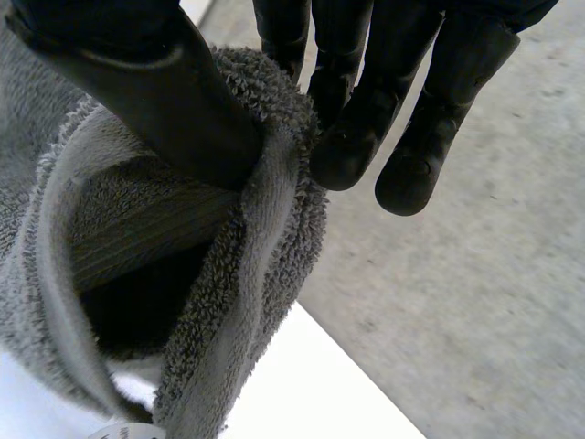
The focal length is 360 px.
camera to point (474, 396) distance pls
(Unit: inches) 23.6 inches
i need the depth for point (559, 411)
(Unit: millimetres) 545 millimetres
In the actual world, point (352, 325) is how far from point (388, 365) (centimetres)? 9.7 centimetres
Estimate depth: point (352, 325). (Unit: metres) 0.702 metres
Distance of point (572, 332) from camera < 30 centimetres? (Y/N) N
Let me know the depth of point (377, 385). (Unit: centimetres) 67.1 centimetres
